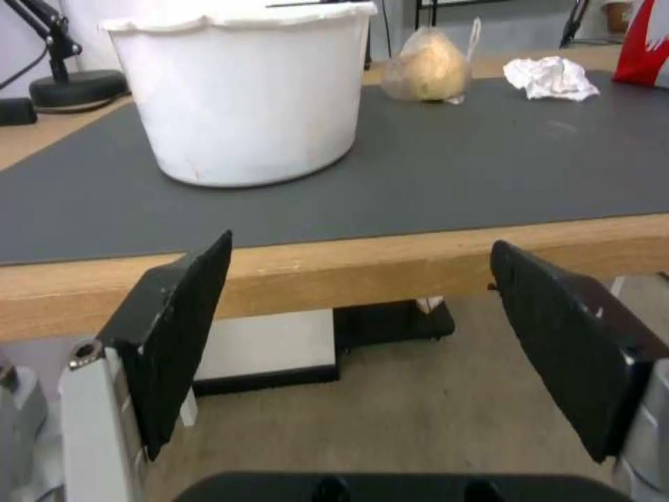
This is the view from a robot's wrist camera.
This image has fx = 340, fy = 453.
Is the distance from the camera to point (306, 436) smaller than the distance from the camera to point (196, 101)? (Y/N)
N
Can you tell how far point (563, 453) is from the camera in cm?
~95.1 cm
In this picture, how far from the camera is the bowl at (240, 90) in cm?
~20.4 cm
